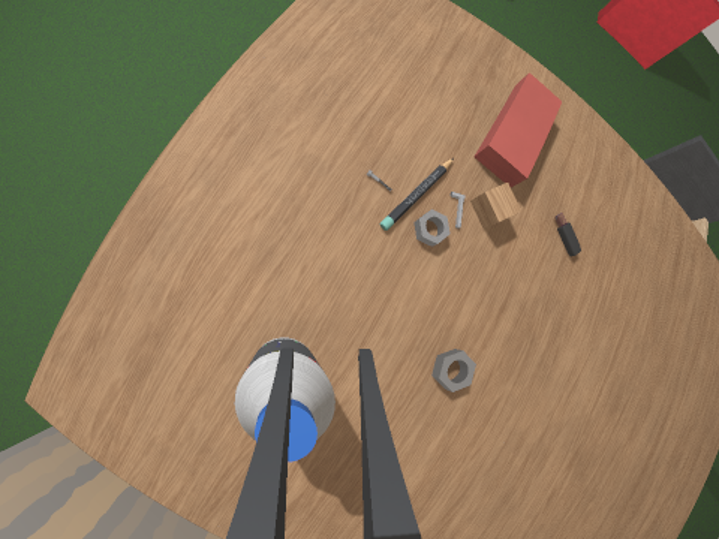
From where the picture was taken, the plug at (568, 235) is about 427 millimetres away.
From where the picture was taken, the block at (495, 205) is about 384 millimetres away.
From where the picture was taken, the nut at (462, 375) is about 385 millimetres away.
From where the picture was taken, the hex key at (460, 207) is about 408 millimetres away.
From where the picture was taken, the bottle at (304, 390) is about 202 millimetres away.
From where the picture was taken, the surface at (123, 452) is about 313 millimetres away.
